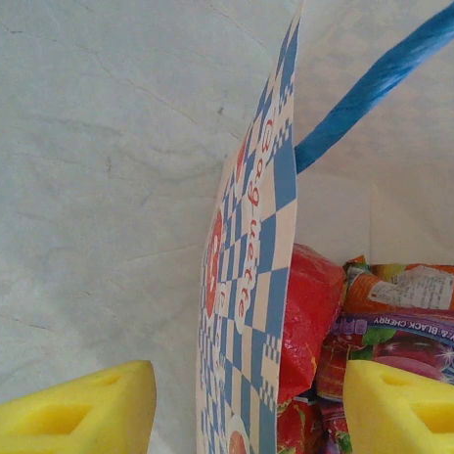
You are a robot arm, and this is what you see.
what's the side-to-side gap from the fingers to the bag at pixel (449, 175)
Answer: 15 cm right
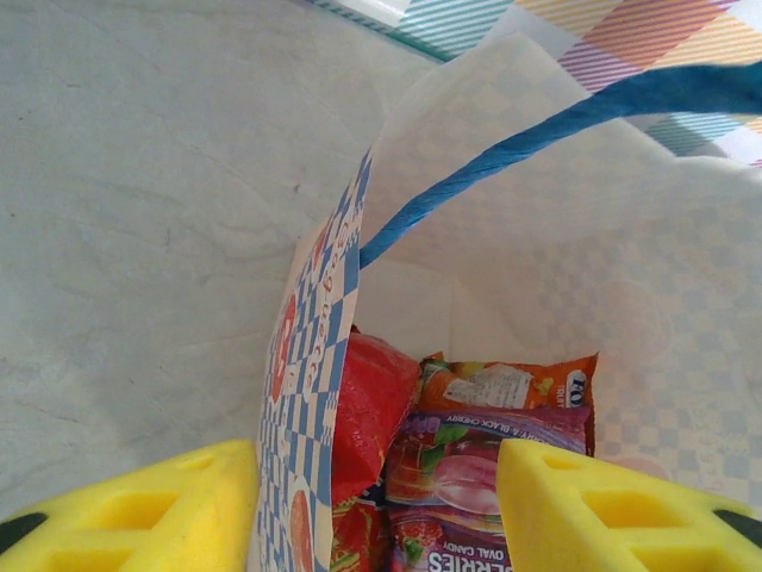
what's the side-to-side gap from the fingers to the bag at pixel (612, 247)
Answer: 14 cm right
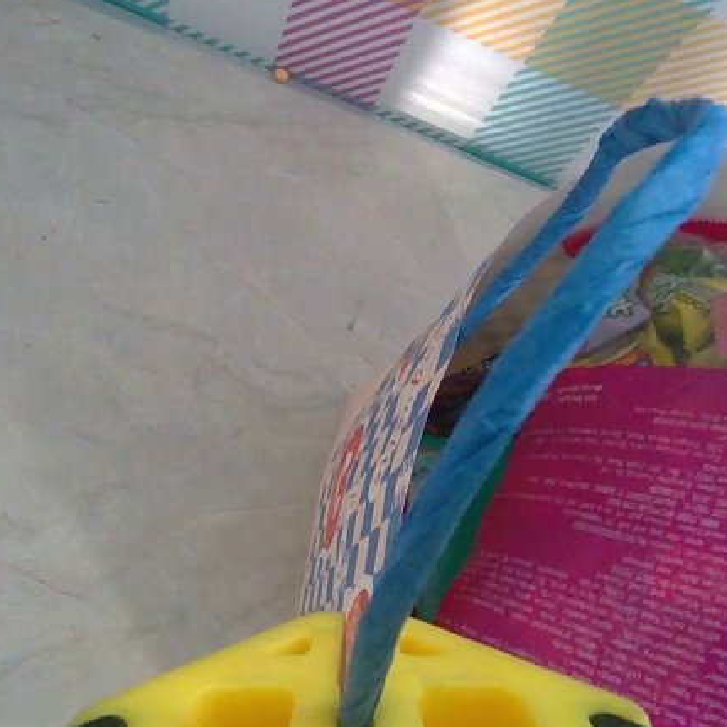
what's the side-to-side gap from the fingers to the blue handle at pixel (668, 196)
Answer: 2 cm right
